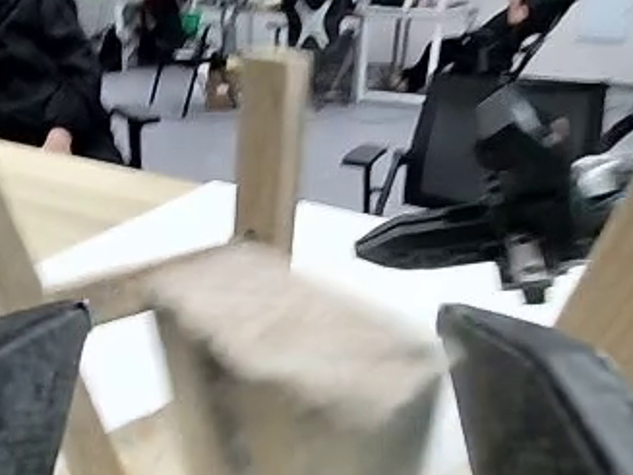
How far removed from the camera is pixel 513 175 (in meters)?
0.282

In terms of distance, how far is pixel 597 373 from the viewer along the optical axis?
0.070 m

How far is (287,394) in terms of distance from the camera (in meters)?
0.085

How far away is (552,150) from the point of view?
26.8cm

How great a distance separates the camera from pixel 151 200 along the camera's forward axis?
737 mm

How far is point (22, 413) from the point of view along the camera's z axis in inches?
2.68

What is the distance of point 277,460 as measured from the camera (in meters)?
0.089

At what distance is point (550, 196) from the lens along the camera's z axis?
11.03 inches

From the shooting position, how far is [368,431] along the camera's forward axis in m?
0.086
